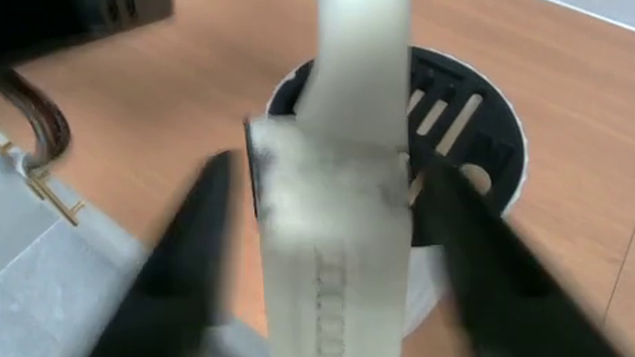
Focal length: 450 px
Q: I want the one farther from the camera, the spot at pixel (504, 44) or the spot at pixel (280, 220).
A: the spot at pixel (504, 44)
Q: Please tell me the depth of the spot at pixel (103, 93) as seen from the camera. [inches] Roughly is fine.
A: ~23 in
Q: Find the distance between the spot at pixel (60, 289) and the camera. [inches] Roughly is fine.
A: ~50 in
Q: The spot at pixel (596, 282) closer than 10 in to the lens?
A: no
Q: Depth-wise, which is further back, the spot at pixel (569, 98) or the spot at pixel (61, 335)?
A: the spot at pixel (61, 335)
Q: Distance between the spot at pixel (103, 93) and the spot at pixel (61, 335) please
[inches] Roughly is fine.
A: ~37 in
